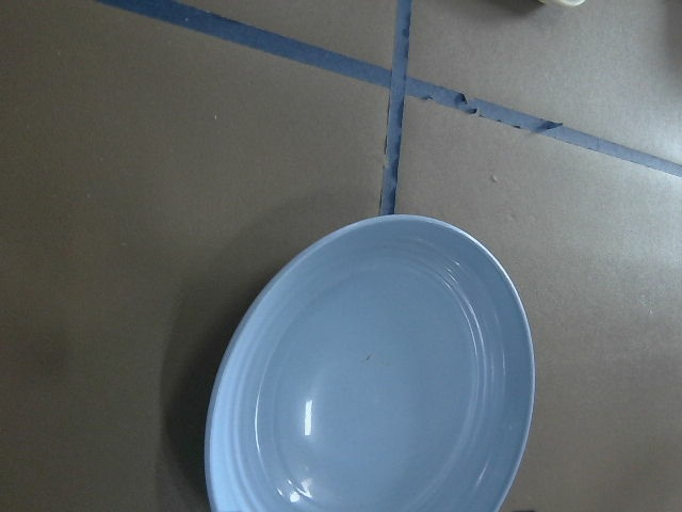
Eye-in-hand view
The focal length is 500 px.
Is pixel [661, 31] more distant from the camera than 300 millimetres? yes
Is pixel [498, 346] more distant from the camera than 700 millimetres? no
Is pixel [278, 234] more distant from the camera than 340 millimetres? no
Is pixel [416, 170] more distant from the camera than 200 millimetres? yes
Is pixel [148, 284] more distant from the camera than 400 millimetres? no
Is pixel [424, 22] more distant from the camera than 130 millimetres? yes
